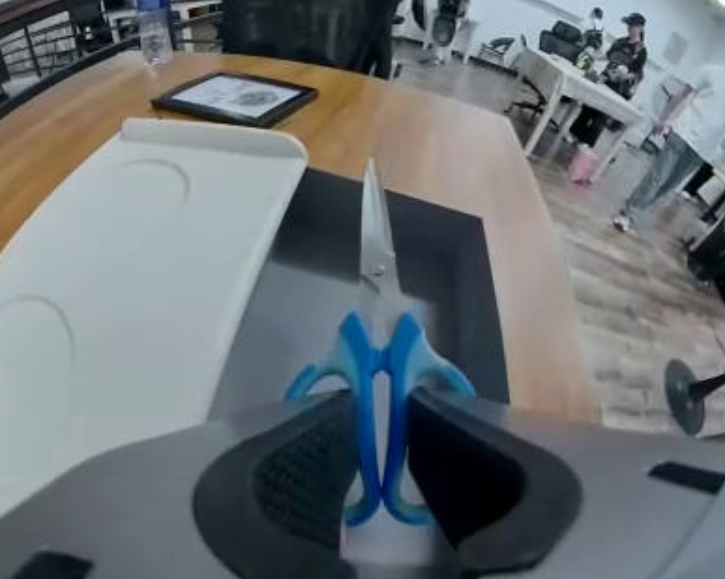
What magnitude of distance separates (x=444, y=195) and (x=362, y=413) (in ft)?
0.801

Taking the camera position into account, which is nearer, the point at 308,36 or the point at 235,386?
the point at 235,386

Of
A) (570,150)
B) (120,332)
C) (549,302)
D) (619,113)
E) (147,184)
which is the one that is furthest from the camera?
(570,150)

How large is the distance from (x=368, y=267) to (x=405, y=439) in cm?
7.6

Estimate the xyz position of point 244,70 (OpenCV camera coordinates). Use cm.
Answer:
(-23.1, -40.8, 42.2)

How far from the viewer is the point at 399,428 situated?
0.350 ft

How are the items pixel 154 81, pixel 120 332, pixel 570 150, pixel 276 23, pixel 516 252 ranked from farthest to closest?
pixel 570 150, pixel 276 23, pixel 154 81, pixel 516 252, pixel 120 332

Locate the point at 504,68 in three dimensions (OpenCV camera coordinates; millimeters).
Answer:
(2501, -3877, 3735)

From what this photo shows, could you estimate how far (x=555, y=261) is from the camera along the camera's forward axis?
0.826 feet

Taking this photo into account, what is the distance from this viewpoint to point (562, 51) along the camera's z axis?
232.1 cm

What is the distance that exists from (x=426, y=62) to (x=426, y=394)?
15.997ft

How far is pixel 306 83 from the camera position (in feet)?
1.348

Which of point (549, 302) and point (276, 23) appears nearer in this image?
point (549, 302)

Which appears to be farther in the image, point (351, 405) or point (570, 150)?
point (570, 150)

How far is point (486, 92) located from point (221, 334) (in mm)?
4265

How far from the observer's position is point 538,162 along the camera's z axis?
6.594 ft

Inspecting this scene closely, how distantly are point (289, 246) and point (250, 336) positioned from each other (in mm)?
74

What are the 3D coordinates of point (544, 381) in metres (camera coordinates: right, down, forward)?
(0.130, 0.069, 0.179)

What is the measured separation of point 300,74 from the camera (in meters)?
0.436

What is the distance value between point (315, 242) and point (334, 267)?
26 millimetres

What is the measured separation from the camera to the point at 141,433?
0.252ft

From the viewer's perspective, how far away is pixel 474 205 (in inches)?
11.03

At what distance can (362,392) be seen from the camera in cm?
10.8
